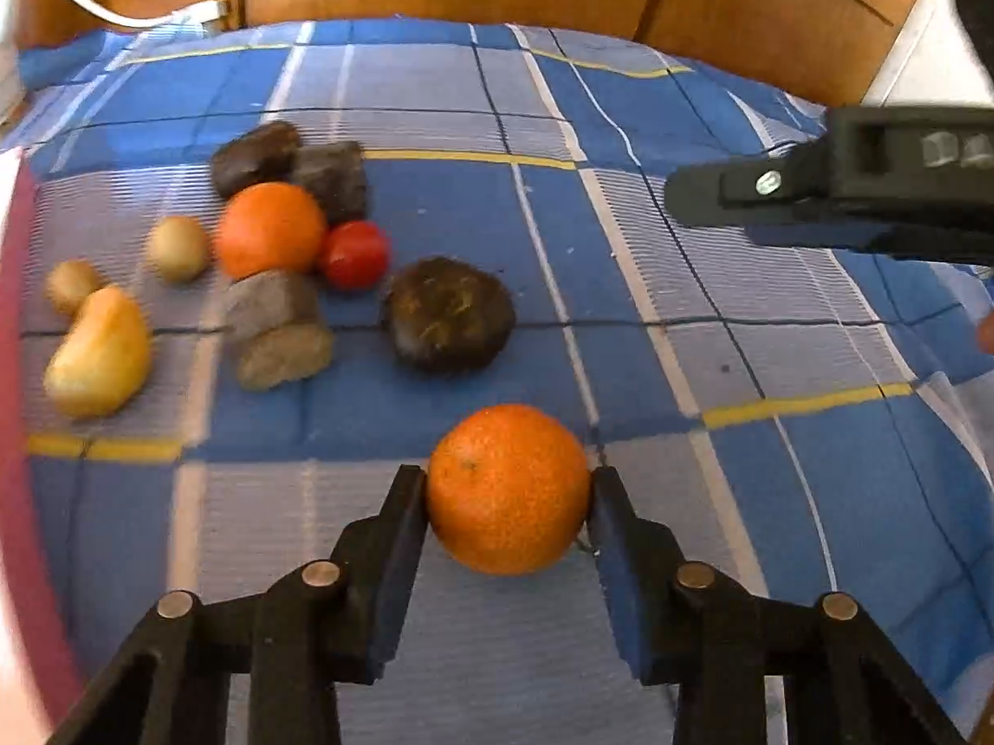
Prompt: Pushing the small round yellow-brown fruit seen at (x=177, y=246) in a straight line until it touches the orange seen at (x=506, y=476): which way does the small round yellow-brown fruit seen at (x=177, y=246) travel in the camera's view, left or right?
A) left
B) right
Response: B) right

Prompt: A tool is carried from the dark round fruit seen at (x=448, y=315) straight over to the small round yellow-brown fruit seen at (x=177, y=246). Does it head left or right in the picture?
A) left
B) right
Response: A) left

